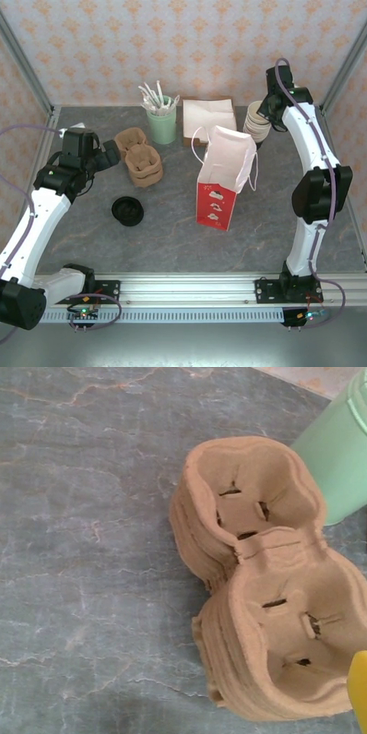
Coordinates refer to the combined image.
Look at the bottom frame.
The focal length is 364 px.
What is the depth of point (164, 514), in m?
0.38
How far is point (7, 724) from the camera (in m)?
0.28
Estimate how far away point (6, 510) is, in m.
0.34
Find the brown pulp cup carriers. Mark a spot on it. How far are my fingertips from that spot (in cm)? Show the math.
Where the fingertips would meet: pixel (167, 667), depth ≈ 9.4 cm
Brown pulp cup carriers: pixel (269, 588), depth ≈ 26.5 cm
Ahead = object depth - fingertip depth = 26.5 - 9.4 = 17.1 cm
Right of the fingertips ≈ 7.7 cm
Down from the fingertips ≈ 0.6 cm
Total distance = sqrt(ahead^2 + right^2 + down^2) = sqrt(17.1^2 + 7.7^2 + 0.6^2) = 18.8 cm
